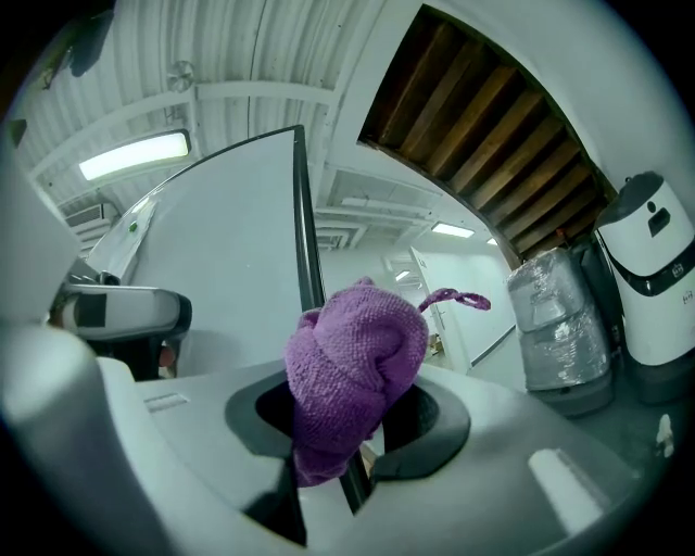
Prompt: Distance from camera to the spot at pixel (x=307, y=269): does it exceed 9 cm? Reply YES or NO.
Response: YES

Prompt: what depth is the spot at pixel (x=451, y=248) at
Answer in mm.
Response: 3227 mm.

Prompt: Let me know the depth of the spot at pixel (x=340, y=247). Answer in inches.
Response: It's roughly 88.9 in from the lens.

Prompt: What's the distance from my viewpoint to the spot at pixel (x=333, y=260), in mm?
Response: The spot at pixel (x=333, y=260) sits about 2235 mm away.

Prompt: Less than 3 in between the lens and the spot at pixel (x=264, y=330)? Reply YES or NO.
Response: NO

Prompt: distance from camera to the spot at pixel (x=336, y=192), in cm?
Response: Looks like 173.6 cm.

